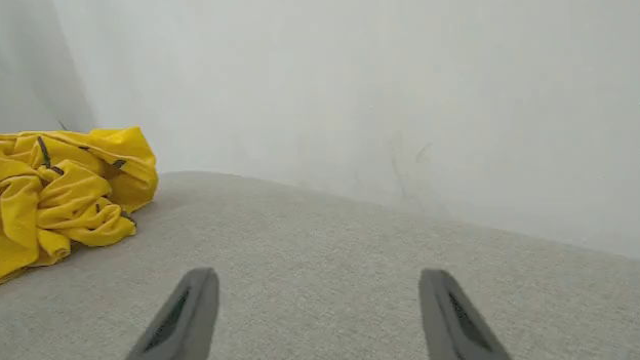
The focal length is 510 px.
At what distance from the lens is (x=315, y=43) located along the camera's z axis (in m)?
0.594

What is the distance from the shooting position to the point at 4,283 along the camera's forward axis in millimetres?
362

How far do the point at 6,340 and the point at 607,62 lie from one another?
46.5cm

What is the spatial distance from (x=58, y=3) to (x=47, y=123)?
246mm

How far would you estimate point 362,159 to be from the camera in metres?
0.614

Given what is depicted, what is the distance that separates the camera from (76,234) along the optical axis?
1.253ft

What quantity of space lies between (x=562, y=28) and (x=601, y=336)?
277 millimetres

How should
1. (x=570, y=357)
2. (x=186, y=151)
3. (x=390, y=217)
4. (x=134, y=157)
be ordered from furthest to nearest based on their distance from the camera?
(x=186, y=151) → (x=134, y=157) → (x=390, y=217) → (x=570, y=357)

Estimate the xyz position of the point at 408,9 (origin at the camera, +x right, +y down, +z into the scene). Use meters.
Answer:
(0.086, -0.164, 0.501)

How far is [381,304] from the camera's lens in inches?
10.69

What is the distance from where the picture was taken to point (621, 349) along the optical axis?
0.724 feet

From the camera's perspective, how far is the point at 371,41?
0.543 m

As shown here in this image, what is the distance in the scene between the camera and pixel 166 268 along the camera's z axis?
34.1cm

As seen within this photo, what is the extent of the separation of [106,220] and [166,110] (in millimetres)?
499

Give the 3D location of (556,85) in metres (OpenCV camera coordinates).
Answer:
(0.201, -0.080, 0.436)

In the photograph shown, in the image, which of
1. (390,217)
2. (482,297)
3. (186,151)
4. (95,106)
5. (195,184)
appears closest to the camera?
(482,297)

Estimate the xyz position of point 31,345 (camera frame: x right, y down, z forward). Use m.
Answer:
(-0.163, 0.093, 0.278)

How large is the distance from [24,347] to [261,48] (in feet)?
1.538

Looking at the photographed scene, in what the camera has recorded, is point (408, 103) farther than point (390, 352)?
Yes

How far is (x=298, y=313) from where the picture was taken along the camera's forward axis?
0.884 ft

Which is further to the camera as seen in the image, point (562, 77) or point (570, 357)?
point (562, 77)

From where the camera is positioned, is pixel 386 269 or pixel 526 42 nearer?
pixel 386 269

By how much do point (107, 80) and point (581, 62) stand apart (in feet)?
2.692
